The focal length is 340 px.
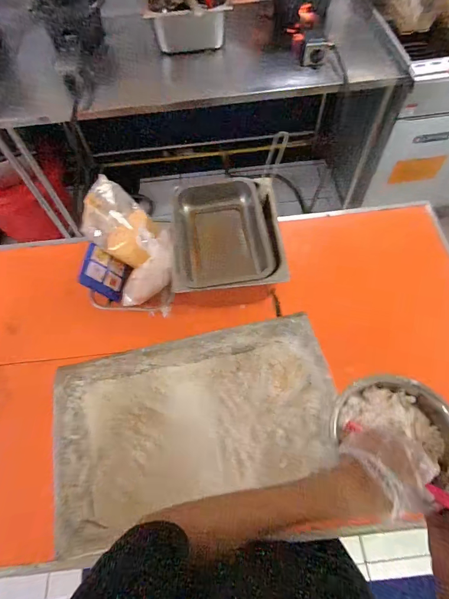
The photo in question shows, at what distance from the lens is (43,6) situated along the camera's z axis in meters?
1.464

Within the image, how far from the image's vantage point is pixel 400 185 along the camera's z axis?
1624 mm

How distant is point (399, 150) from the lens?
4.933 ft

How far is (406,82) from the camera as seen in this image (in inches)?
50.05

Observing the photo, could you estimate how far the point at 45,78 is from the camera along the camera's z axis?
1.605 m

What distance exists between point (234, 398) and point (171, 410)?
14.7cm

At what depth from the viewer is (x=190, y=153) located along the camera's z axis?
1.912 m

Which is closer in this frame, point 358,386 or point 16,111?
point 358,386

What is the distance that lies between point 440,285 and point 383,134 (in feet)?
2.772

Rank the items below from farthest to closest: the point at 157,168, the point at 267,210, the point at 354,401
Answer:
1. the point at 157,168
2. the point at 267,210
3. the point at 354,401

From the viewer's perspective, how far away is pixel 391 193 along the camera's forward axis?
1.650 metres

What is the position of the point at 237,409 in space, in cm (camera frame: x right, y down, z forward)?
(2.8, 24.3, 74.7)

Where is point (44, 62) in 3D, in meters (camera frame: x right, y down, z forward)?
(-0.833, -1.095, 1.566)

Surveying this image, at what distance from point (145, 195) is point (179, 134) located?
0.405 meters

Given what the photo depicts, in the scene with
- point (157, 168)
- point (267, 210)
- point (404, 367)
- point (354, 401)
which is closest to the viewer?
point (354, 401)

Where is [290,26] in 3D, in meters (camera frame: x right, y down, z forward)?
(0.287, -1.180, 1.461)

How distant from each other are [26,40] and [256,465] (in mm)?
1916

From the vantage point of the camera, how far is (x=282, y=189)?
7.269 ft

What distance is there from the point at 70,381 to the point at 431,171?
1.720m

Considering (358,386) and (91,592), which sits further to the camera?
(358,386)

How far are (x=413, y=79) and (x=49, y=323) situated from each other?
1.516 m

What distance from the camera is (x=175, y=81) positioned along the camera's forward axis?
152.2cm

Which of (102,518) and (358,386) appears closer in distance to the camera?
(358,386)
